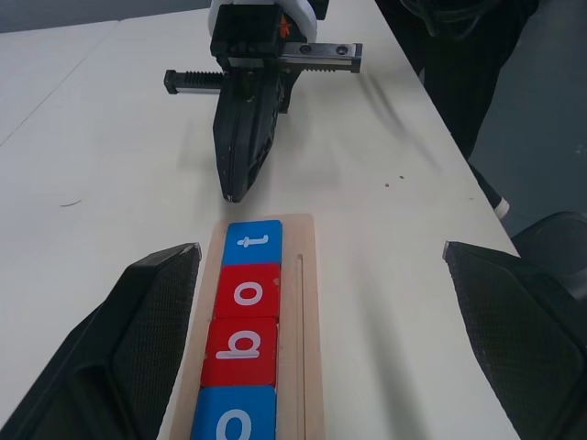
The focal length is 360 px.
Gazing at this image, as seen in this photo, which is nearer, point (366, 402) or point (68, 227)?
point (366, 402)

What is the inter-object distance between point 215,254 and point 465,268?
149mm

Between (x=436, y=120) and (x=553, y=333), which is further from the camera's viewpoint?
(x=436, y=120)

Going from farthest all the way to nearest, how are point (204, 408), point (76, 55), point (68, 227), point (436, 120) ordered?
point (76, 55), point (436, 120), point (68, 227), point (204, 408)

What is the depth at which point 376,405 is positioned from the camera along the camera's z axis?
151 mm

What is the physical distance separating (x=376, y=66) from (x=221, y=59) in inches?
8.43

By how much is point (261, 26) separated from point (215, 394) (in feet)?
0.586

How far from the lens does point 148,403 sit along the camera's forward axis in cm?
6.9

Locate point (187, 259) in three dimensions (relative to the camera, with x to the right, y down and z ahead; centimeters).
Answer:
(-2.8, 1.0, 9.5)

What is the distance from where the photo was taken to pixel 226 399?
0.147 meters

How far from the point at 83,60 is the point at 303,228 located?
0.416 metres

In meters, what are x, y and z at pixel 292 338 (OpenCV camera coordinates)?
(-0.001, 0.055, 0.169)

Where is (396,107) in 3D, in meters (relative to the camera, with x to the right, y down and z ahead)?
(0.086, -0.097, 0.303)

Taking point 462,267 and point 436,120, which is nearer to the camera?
point 462,267

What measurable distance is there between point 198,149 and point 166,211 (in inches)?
2.71

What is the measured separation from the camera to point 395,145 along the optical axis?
0.885ft

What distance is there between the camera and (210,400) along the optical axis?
147 mm

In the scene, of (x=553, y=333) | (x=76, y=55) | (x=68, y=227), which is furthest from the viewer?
(x=76, y=55)

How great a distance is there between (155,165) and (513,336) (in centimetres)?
26.7

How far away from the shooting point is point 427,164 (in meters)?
0.252

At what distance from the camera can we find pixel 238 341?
0.534ft

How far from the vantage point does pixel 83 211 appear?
25.2cm

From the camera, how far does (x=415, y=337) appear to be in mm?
169
